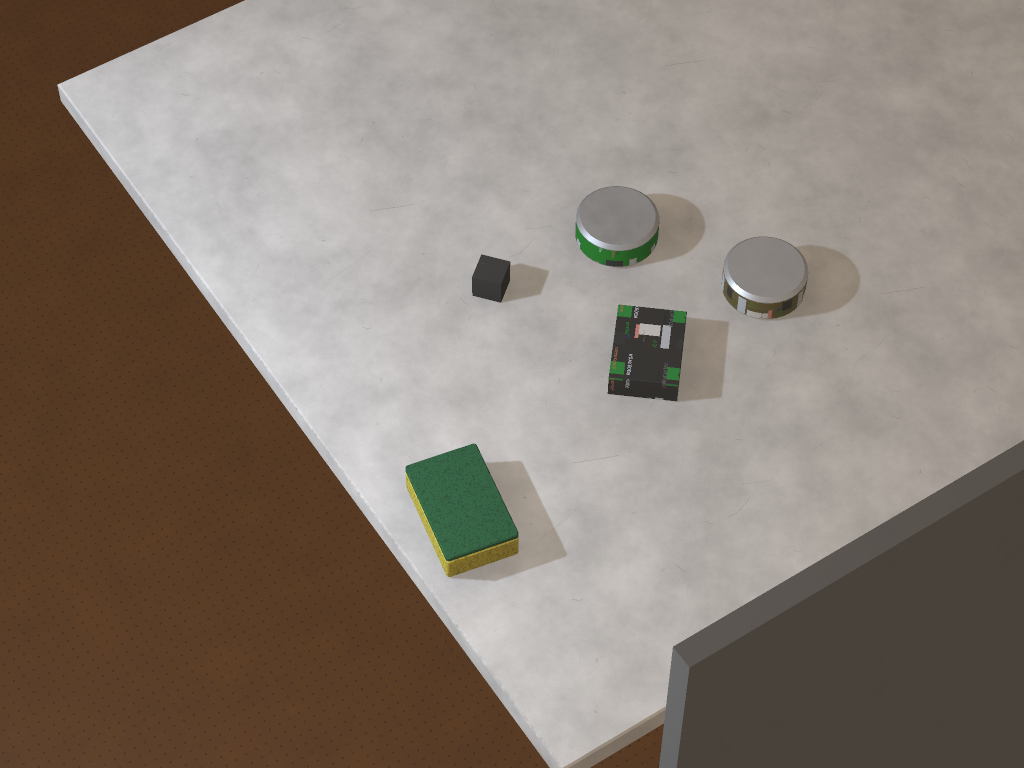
From the viewpoint of this photo, the sponge at [462, 510] is 2.22 meters away.
The point at [599, 231] lies at roughly 2.42 meters from the camera.
Comparing the box at [647, 352] and the point at [114, 452], the more distant object is the point at [114, 452].
